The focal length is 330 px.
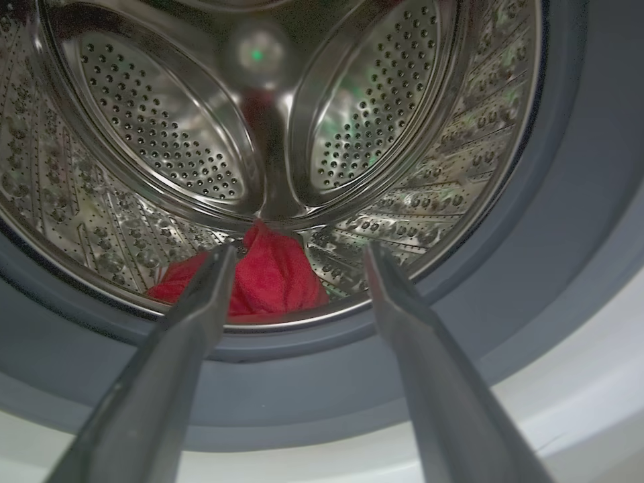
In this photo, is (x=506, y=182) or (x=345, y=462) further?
(x=345, y=462)

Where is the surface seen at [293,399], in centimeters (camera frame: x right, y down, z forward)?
(-1.8, 10.0, 21.0)

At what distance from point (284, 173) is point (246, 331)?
1.018ft

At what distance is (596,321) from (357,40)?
15.71 inches

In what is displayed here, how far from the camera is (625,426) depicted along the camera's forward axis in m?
0.20

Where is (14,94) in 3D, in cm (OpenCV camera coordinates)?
(-33.4, -16.0, 32.6)

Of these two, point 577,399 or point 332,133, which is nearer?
point 577,399

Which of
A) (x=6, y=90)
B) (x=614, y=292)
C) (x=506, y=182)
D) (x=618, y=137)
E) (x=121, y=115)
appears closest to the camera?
(x=618, y=137)

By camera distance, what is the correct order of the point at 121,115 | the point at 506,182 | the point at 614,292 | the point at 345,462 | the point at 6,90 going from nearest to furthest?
the point at 614,292, the point at 506,182, the point at 345,462, the point at 6,90, the point at 121,115

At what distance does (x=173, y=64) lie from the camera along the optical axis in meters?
0.40

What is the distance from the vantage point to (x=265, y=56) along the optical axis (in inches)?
16.24

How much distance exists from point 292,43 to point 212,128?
0.16 metres

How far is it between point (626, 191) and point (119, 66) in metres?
0.52

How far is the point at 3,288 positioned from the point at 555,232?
0.29 metres

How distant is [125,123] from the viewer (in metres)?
0.45

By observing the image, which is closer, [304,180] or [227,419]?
[227,419]

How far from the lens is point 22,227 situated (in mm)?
198

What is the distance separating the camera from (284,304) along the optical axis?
31.9 cm

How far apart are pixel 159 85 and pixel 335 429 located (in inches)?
17.83

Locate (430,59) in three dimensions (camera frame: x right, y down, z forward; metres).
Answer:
(0.147, -0.248, 0.447)

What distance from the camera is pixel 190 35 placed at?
384 millimetres

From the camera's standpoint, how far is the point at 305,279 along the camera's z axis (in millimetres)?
348

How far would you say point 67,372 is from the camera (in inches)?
6.83
